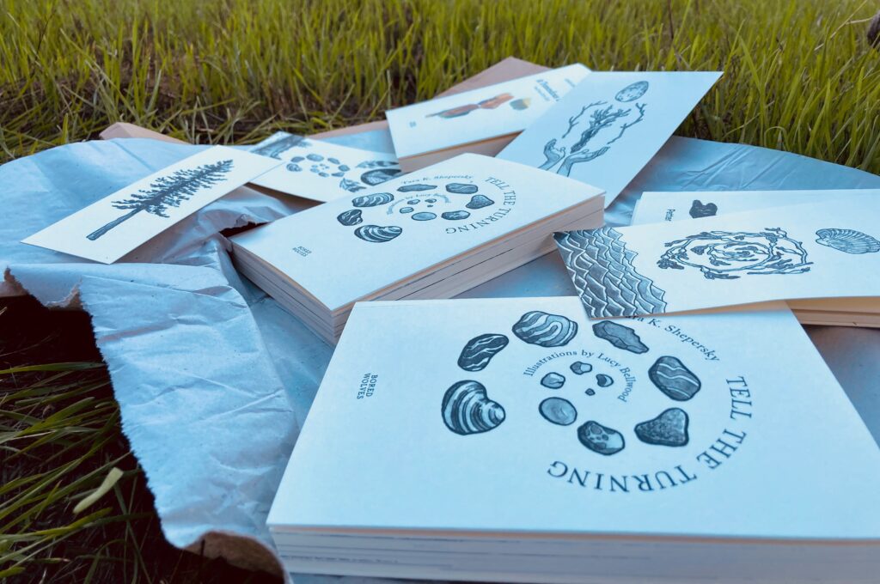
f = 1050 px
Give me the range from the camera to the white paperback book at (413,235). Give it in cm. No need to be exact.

57

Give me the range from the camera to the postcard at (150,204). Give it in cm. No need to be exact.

60

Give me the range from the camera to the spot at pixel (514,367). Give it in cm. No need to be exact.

48

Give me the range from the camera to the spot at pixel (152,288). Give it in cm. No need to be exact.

53

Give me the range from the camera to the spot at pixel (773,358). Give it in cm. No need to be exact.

47

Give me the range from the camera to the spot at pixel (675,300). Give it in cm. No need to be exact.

50

